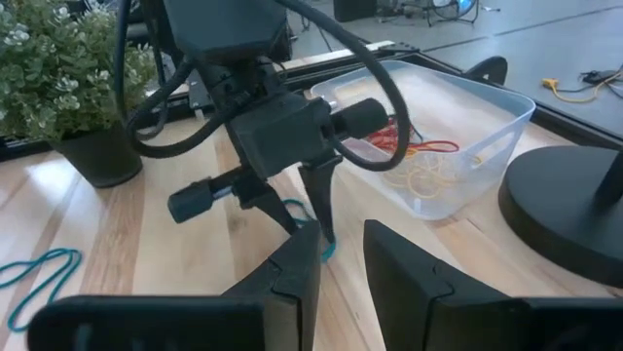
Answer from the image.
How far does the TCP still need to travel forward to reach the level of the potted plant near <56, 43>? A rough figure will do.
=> approximately 20 centimeters
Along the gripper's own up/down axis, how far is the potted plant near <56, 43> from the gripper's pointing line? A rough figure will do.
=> up: 7 centimeters
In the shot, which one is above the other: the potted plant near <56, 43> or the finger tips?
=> the potted plant near <56, 43>
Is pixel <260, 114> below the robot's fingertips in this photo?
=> no
